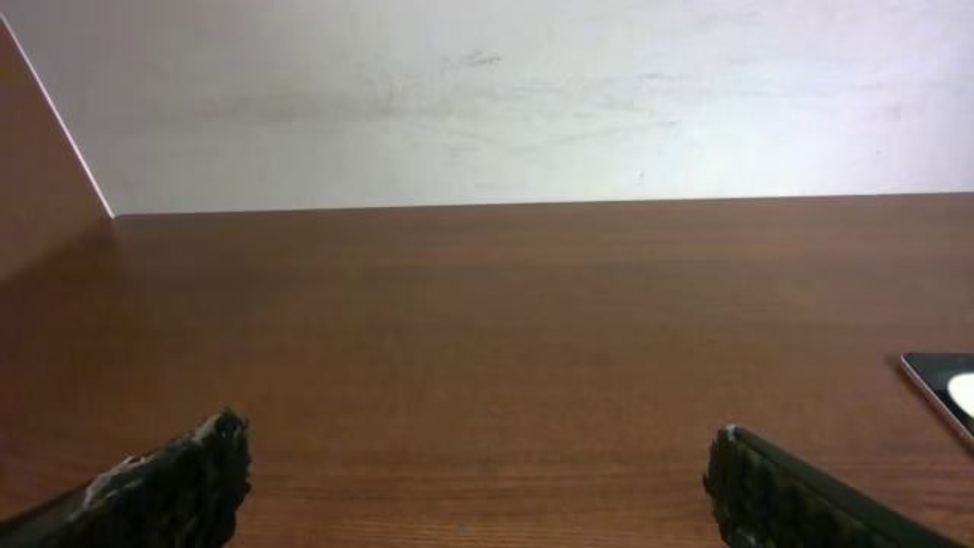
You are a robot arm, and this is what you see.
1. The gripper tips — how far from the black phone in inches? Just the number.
15.3
